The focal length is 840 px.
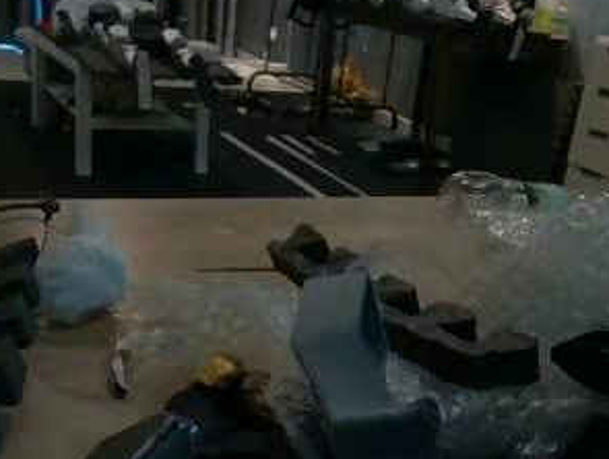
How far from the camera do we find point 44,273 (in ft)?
1.494

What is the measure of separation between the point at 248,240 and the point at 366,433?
1.130 feet

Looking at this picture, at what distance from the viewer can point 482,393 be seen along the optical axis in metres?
0.313

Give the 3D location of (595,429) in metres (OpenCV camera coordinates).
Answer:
(0.103, 0.070, 0.289)

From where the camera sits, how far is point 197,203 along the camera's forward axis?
678mm

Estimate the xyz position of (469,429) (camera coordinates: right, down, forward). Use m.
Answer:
(0.060, 0.073, 0.302)

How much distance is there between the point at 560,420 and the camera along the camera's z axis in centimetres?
30.4

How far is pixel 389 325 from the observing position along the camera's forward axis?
0.343 m

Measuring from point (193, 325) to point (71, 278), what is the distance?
67 mm

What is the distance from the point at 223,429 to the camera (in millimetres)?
313

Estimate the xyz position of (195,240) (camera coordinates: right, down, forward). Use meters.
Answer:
(-0.075, 0.009, 0.603)

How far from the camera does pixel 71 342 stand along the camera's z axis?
0.432 metres

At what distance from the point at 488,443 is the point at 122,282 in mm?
239

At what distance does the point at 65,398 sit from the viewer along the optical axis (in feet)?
1.247

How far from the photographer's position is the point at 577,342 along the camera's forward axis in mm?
334
